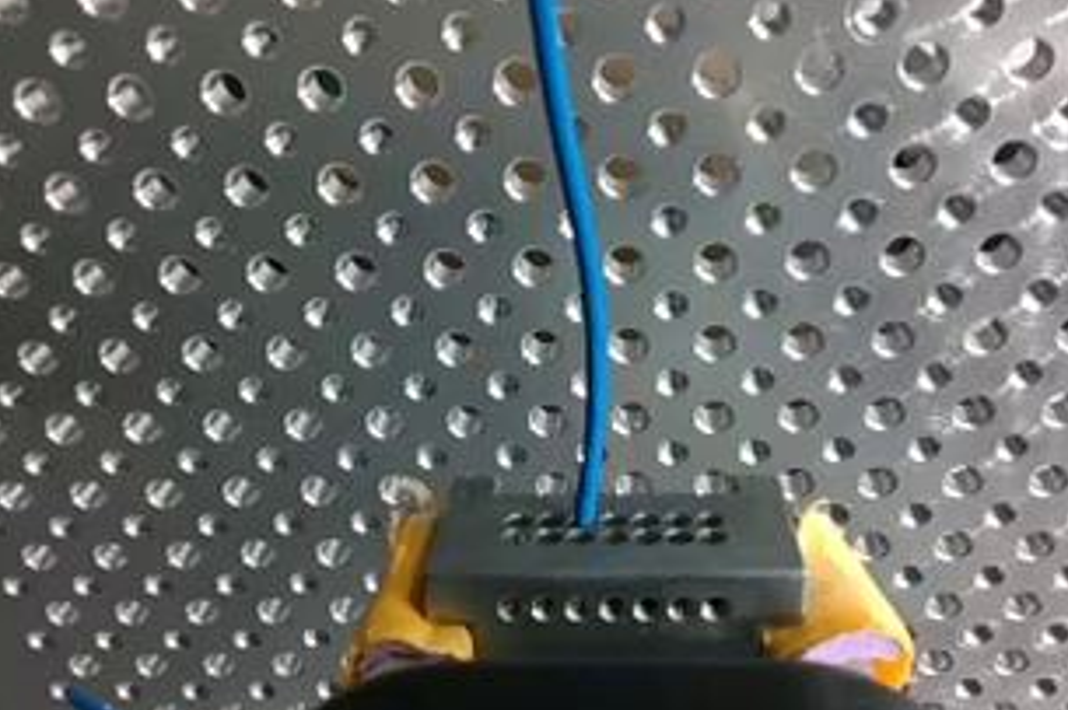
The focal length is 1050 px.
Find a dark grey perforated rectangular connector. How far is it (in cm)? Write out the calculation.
Location: (660, 582)
Endpoints: (428, 568), (800, 568)
Size in the image = 800 - 428 = 372 px
Actual size ≈ 4.0 cm
Depth = focal length * actual size / size in the image = 1050 * 4.0 / 372 = 11.3 cm
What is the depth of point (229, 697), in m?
0.309
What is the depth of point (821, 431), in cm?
25.3
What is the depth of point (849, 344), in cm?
24.1
